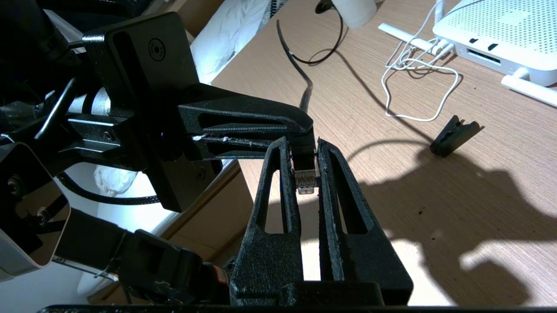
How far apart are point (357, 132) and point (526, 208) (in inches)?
9.87

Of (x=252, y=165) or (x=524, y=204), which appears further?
(x=252, y=165)

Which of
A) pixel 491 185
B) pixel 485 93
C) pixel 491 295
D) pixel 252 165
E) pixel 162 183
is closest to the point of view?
pixel 162 183

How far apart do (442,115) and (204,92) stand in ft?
1.24

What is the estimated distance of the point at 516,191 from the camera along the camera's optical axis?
0.31 m

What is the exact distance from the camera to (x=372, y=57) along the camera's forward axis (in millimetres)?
558

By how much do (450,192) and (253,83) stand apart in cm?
61.2

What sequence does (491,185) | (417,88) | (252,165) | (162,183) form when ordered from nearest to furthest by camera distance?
(162,183) → (491,185) → (417,88) → (252,165)

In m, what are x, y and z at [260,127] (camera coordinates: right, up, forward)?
(-0.009, 0.015, 0.136)

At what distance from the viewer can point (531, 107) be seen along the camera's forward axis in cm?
33.8

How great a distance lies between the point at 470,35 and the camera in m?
0.40

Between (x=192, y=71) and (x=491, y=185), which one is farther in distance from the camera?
(x=491, y=185)

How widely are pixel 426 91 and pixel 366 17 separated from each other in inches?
11.15

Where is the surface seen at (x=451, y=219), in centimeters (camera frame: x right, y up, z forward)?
(20.6, -7.2, 33.2)

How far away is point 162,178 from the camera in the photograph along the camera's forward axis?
0.16 m

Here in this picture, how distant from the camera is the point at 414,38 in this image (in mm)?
487

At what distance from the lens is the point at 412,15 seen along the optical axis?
54.3 centimetres

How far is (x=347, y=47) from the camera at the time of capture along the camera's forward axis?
2.059ft

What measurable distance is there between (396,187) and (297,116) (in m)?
0.31

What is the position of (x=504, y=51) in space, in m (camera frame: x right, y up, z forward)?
(0.292, 0.139, 0.359)

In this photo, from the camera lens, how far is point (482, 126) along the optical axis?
363 millimetres

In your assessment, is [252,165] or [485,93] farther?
[252,165]

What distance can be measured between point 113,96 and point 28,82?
0.07m
